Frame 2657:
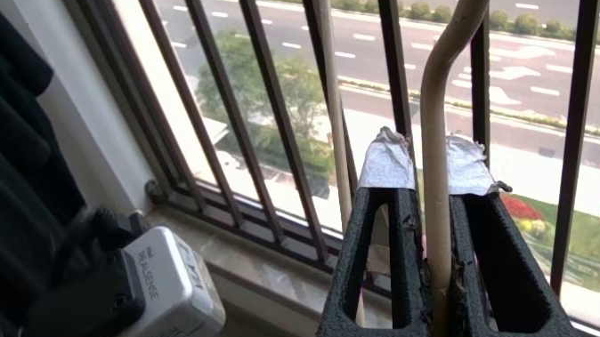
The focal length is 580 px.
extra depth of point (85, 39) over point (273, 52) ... 0.3 m
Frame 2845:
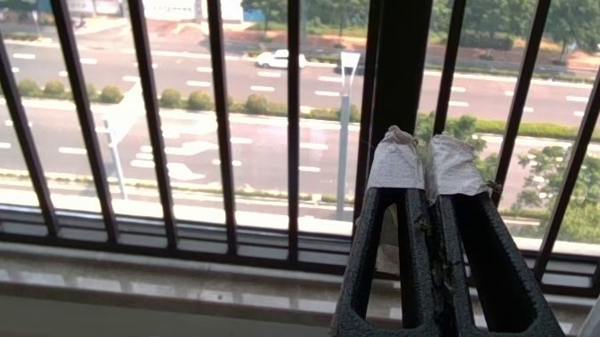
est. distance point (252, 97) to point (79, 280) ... 0.5 m
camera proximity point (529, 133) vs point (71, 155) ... Point (529, 133)
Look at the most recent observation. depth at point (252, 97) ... 1.1 m
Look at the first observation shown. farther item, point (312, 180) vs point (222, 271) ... Point (222, 271)
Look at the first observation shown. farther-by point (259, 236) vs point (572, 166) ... 0.7 m
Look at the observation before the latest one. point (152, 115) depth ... 1.4 m
